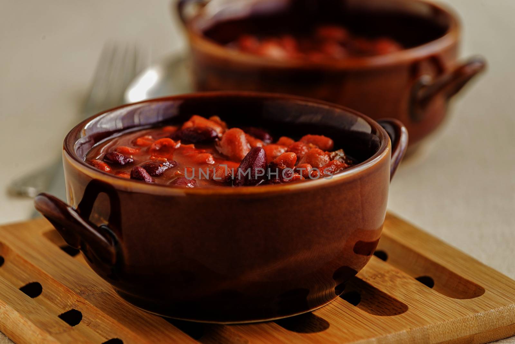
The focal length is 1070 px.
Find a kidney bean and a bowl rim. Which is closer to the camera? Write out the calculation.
Kidney bean: pixel (195, 135), depth ≈ 43.8 cm
Bowl rim: pixel (225, 191), depth ≈ 35.9 cm
Comparison: 35.9 < 43.8
Closer to the camera: bowl rim
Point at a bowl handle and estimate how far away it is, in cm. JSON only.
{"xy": [80, 227], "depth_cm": 37.4}
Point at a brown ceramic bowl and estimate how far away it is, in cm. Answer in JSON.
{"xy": [229, 221], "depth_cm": 36.3}
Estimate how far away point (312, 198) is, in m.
0.367
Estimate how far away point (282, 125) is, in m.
0.458
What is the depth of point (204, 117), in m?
0.464
